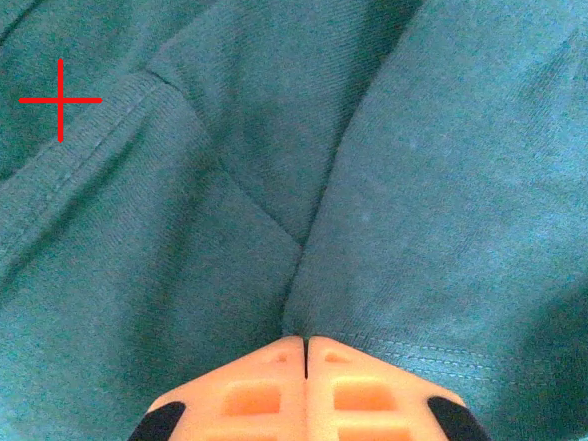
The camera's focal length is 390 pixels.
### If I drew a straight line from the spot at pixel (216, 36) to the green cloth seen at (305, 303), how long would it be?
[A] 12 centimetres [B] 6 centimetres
B

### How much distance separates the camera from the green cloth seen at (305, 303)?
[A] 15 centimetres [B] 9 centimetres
B

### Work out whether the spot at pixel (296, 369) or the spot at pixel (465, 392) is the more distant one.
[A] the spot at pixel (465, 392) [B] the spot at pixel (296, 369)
A

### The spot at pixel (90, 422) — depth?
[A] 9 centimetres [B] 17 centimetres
A

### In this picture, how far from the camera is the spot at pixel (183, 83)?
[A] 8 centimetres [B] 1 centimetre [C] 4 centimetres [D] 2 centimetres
A

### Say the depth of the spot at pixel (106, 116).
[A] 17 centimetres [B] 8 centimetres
B

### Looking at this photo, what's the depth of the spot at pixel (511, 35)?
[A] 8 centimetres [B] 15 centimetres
A

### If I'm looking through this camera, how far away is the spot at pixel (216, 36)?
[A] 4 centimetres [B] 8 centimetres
B

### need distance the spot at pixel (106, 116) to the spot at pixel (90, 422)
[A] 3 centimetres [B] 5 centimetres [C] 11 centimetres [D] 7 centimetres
D

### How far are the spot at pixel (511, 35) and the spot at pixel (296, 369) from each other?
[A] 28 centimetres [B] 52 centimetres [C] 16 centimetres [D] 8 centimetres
D

